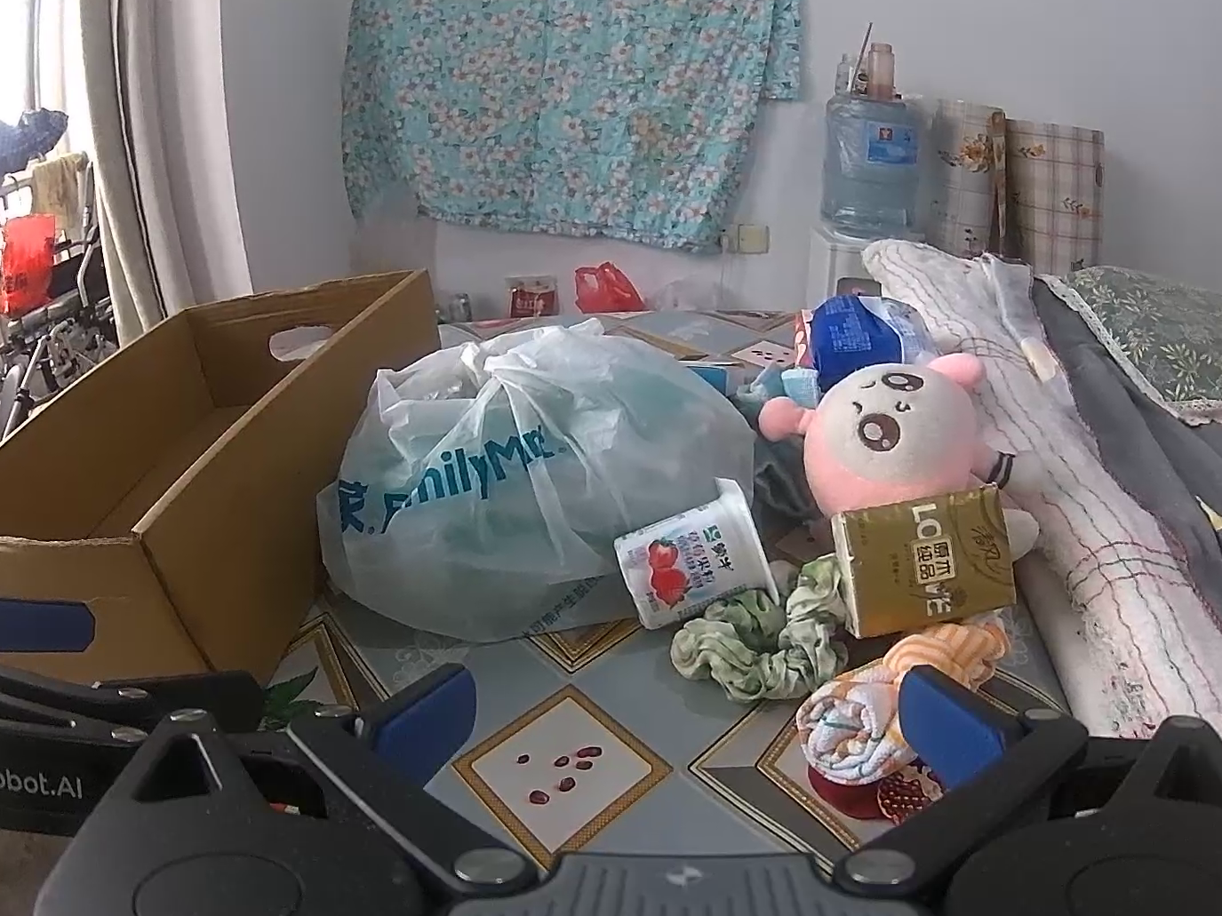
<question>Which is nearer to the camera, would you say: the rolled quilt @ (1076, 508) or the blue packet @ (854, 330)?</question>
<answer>the rolled quilt</answer>
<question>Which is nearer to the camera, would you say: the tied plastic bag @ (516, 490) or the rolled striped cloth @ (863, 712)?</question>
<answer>the rolled striped cloth</answer>
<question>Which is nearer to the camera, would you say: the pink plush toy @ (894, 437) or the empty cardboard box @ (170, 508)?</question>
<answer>the empty cardboard box</answer>
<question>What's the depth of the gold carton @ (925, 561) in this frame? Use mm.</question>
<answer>approx. 287 mm</answer>
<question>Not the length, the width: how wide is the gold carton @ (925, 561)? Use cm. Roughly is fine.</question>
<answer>approx. 6 cm</answer>
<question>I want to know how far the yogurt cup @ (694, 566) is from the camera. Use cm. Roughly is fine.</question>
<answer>approx. 32 cm</answer>
